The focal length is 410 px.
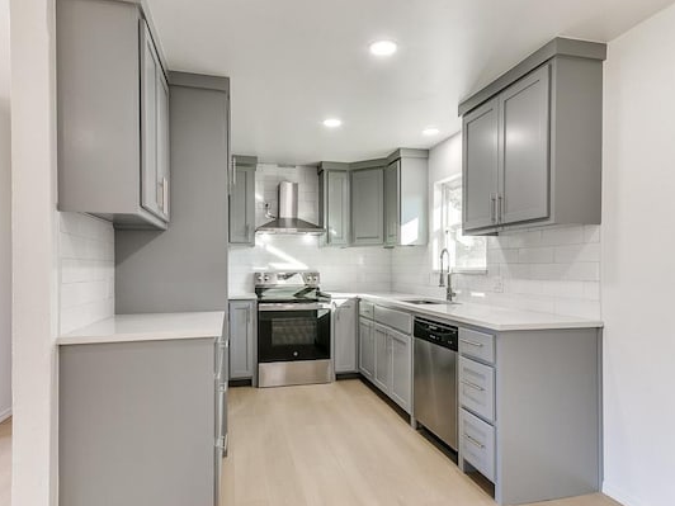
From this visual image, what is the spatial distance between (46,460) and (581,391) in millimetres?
2584

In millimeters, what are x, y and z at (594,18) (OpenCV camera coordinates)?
(1236, -1129, 2122)

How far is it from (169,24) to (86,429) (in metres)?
1.91

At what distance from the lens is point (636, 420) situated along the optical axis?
83.7 inches

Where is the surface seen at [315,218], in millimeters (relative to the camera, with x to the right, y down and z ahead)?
(-275, -402, 4952)

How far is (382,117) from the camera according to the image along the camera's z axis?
337cm

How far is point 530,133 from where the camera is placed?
2.43m

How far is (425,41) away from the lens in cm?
227

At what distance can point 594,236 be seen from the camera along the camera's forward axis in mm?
2405

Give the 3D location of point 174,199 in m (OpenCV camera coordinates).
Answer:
(-1.01, -0.33, 2.51)

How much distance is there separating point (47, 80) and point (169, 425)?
1472mm

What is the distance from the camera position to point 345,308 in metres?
4.39

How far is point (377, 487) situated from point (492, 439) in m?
0.68

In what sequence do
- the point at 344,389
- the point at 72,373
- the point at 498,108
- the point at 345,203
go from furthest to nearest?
1. the point at 345,203
2. the point at 344,389
3. the point at 498,108
4. the point at 72,373

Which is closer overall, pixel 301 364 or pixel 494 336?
pixel 494 336

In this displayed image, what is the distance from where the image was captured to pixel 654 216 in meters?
2.09

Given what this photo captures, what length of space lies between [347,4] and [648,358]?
222 centimetres

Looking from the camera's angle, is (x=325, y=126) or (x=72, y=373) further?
(x=325, y=126)

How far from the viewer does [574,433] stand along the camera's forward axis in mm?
2263

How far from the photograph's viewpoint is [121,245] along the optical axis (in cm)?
246

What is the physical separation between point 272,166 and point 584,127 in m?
3.29

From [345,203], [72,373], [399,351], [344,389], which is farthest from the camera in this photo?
[345,203]

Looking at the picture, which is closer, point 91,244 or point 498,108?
point 91,244
